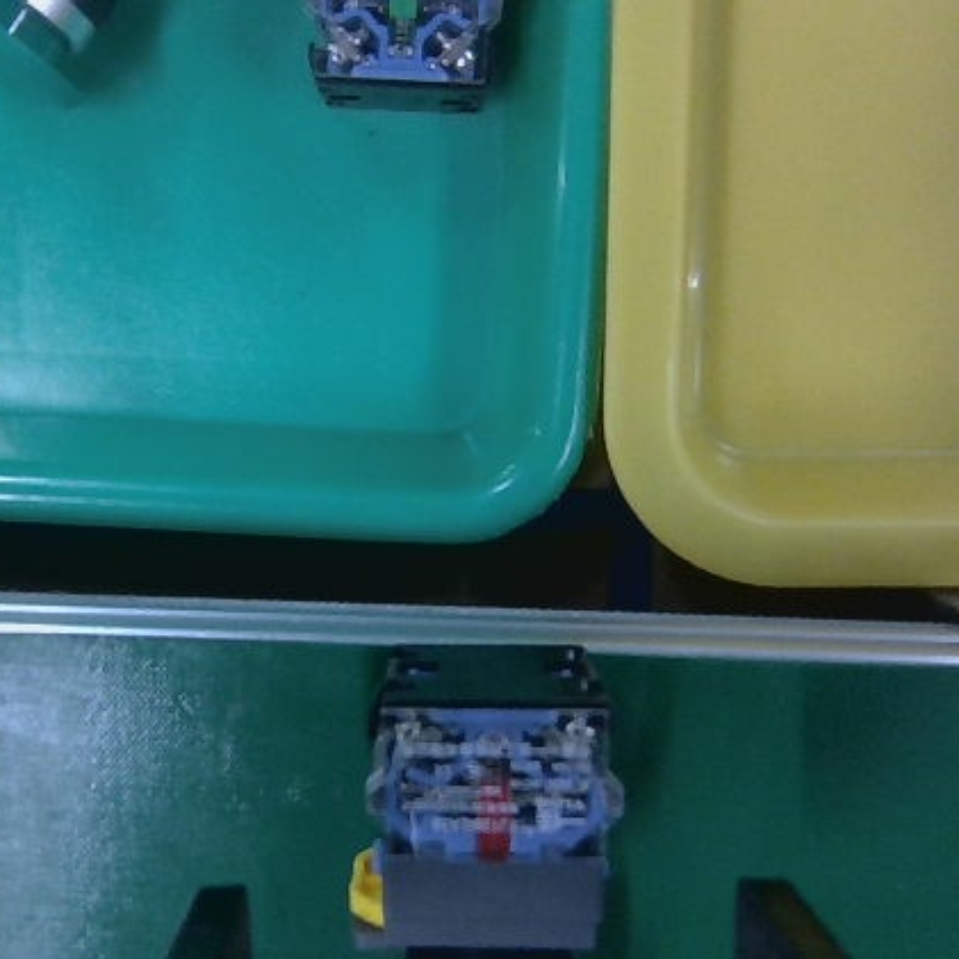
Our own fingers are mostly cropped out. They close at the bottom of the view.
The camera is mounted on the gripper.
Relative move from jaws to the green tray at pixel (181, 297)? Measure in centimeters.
Left by 6.3cm, up by 10.4cm, forward by 8.6cm
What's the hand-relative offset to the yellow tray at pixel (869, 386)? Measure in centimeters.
Right by 8.9cm, up by 8.4cm, forward by 8.3cm
